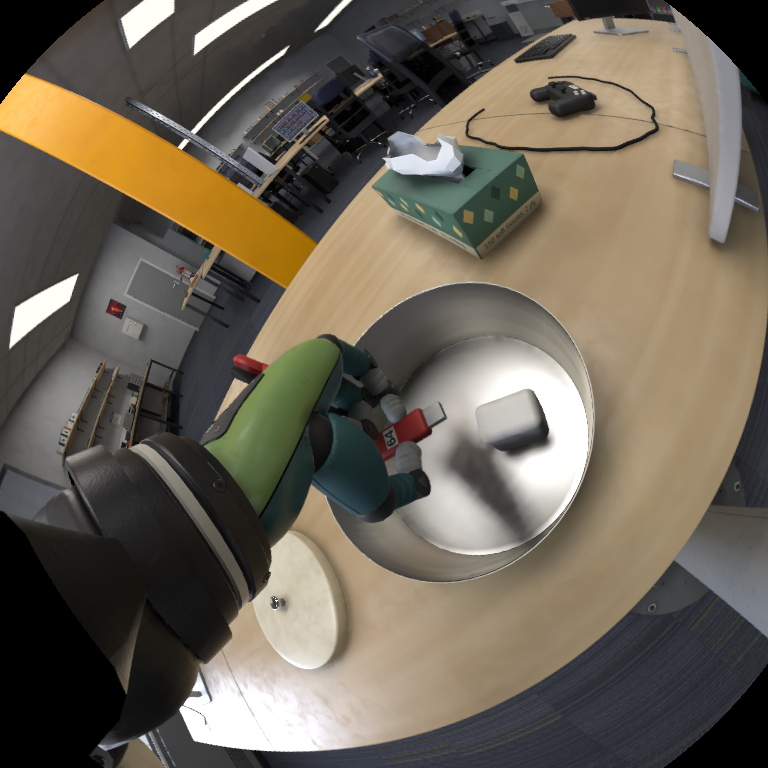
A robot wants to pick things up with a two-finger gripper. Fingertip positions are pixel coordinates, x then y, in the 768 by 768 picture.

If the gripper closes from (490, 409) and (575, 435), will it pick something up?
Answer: No

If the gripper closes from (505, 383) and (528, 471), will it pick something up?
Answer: Yes

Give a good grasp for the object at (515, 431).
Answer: [[491, 382], [544, 471]]

